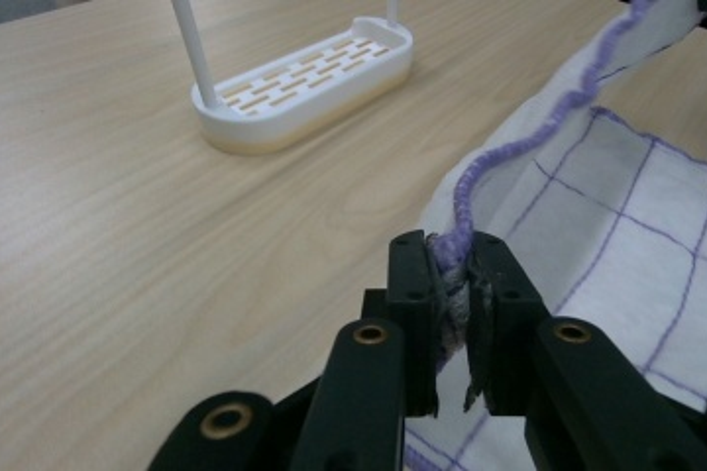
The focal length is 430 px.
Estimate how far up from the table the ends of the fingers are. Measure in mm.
To bring its tips level with the table, the hand must descend 78 millimeters.
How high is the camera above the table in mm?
The camera is 169 millimeters above the table.
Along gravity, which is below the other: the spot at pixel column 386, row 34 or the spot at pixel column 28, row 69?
The one that's lower is the spot at pixel column 28, row 69.
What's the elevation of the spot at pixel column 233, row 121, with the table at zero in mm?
Measured up from the table, the spot at pixel column 233, row 121 is at 24 millimeters.
